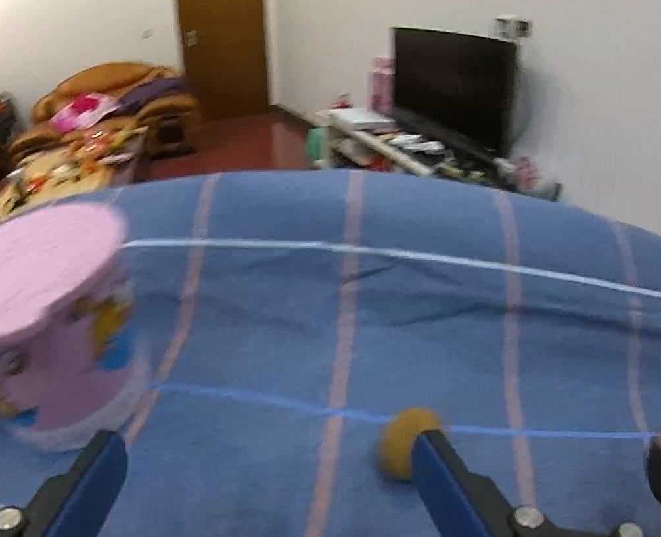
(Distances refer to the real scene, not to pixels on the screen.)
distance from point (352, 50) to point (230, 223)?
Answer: Roughly 2.66 meters
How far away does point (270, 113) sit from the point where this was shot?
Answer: Roughly 4.13 meters
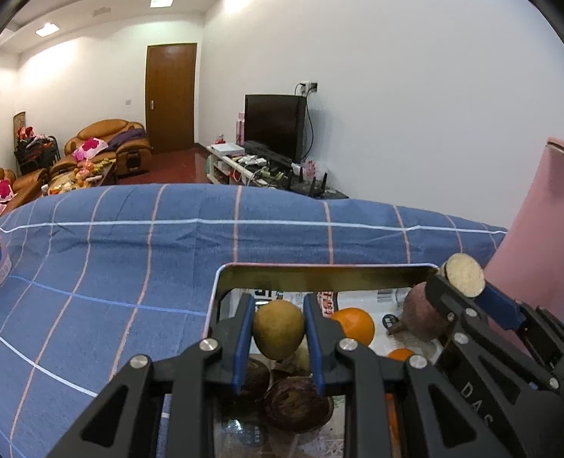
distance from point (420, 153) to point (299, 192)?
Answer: Roughly 0.66 meters
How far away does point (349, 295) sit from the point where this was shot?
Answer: Roughly 0.20 meters
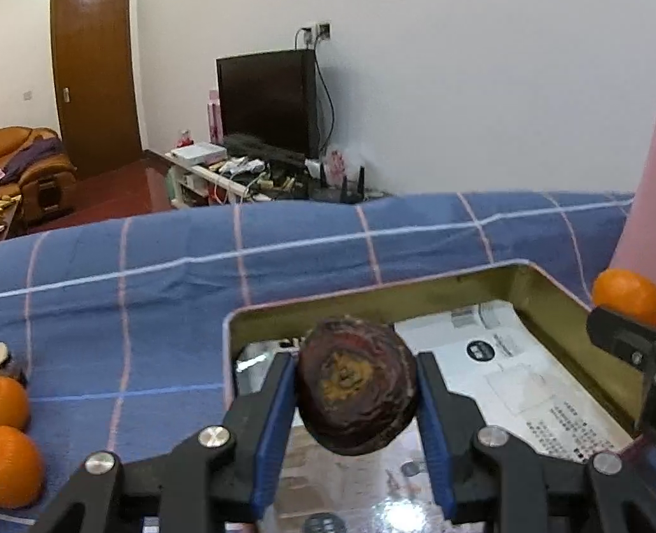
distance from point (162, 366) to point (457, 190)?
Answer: Roughly 1.14 meters
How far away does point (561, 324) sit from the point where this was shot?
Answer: Roughly 0.22 meters
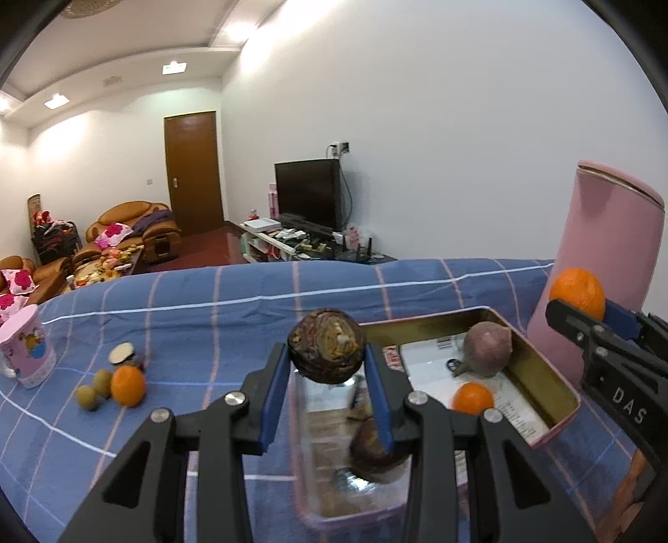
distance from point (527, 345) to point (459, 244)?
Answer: Roughly 1.00 meters
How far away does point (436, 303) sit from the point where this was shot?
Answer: Roughly 0.26 meters
